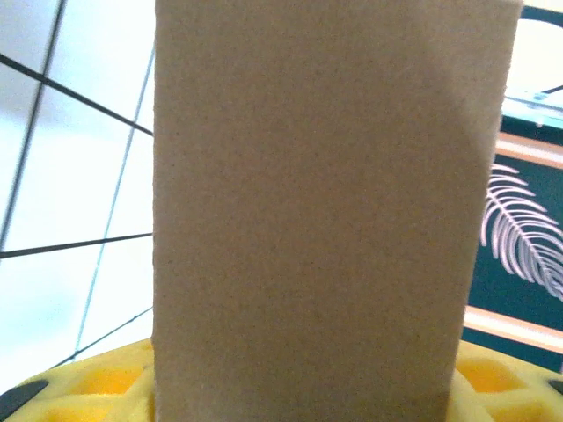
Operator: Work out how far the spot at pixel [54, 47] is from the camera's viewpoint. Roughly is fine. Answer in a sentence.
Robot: The image puts the spot at pixel [54, 47] at a depth of 190 mm.
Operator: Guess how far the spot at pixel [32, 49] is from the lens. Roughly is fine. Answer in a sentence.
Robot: The z-distance from the camera to the spot at pixel [32, 49] is 176 mm.
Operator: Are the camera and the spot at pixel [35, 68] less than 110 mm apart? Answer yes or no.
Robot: no
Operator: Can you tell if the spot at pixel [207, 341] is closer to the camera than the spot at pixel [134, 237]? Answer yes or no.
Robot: yes
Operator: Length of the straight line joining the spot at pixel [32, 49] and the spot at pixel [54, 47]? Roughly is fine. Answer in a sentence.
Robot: The distance from the spot at pixel [32, 49] to the spot at pixel [54, 47] is 16 mm.
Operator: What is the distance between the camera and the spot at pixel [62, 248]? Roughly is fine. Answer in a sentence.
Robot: The depth at the spot at pixel [62, 248] is 241 mm.
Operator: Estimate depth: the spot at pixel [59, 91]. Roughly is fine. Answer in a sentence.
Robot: The spot at pixel [59, 91] appears at a camera distance of 201 mm.
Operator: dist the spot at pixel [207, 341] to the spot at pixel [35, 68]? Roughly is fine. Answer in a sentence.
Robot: A straight line from the spot at pixel [207, 341] to the spot at pixel [35, 68] would be 195 mm long.
